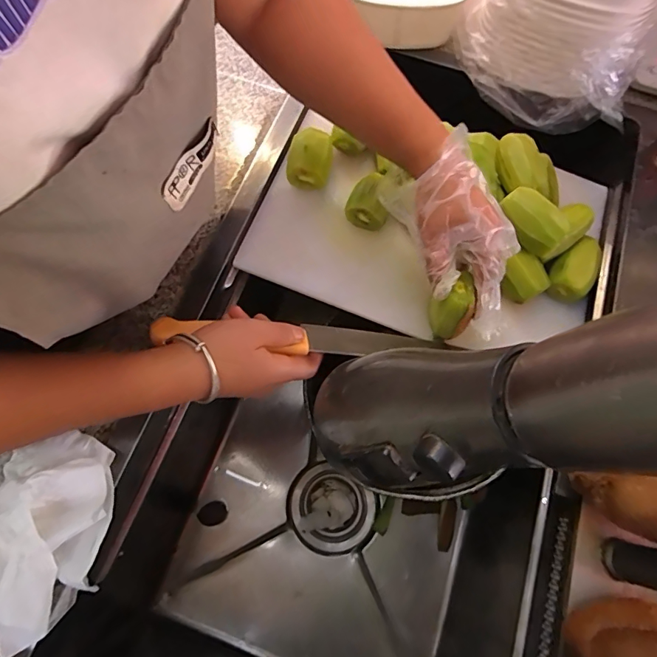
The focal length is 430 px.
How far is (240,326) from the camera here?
1.038 feet

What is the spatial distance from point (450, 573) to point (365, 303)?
35.5 centimetres

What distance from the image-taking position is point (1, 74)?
0.166 m

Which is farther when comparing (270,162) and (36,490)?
(270,162)

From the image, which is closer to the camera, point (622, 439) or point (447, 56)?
point (622, 439)

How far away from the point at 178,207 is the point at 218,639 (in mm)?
484

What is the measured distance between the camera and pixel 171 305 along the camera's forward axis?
15.85 inches

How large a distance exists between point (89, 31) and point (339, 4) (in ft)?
0.724

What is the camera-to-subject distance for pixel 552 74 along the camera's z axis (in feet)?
1.503

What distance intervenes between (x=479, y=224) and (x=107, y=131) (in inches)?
10.61

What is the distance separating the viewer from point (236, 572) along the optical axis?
0.526m

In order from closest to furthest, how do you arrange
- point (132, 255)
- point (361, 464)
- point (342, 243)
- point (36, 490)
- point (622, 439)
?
1. point (622, 439)
2. point (361, 464)
3. point (132, 255)
4. point (36, 490)
5. point (342, 243)

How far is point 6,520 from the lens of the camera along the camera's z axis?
0.974 ft

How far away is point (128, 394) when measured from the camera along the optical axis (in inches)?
11.48

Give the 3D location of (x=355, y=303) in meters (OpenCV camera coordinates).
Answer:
(0.027, -0.026, 0.434)

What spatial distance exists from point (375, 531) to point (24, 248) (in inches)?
19.38

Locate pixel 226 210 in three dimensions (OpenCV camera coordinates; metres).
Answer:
(-0.104, -0.120, 0.437)

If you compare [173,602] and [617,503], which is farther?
[173,602]

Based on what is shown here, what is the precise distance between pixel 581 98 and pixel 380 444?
0.533 meters

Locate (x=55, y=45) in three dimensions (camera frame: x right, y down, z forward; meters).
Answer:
(-0.117, -0.121, 0.183)

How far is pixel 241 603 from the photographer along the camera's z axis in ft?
1.668

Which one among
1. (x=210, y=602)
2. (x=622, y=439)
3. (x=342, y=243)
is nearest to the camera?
(x=622, y=439)

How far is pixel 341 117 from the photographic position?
1.216 feet
